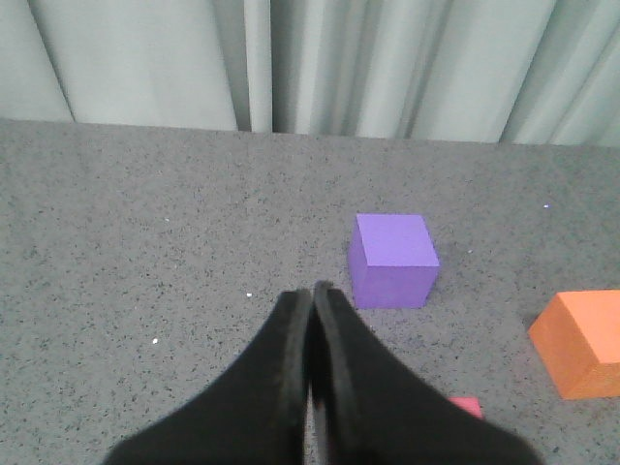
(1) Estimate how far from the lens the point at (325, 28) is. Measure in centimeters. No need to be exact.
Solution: 53 cm.
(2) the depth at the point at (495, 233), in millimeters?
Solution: 511 mm.
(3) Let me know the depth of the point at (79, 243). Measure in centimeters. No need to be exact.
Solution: 45 cm.
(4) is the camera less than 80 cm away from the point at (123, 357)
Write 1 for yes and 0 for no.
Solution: 1
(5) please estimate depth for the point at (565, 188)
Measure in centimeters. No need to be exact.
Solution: 58 cm.
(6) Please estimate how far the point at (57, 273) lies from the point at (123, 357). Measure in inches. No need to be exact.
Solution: 4 in.
